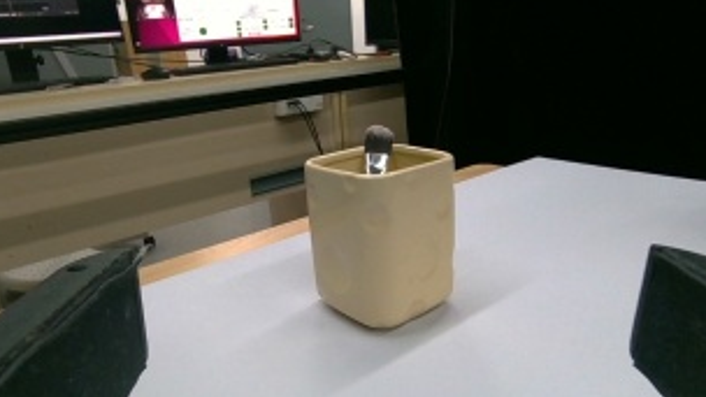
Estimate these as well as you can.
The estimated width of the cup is 9.8cm.
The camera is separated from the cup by 30.9cm.
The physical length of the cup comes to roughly 14.7cm.
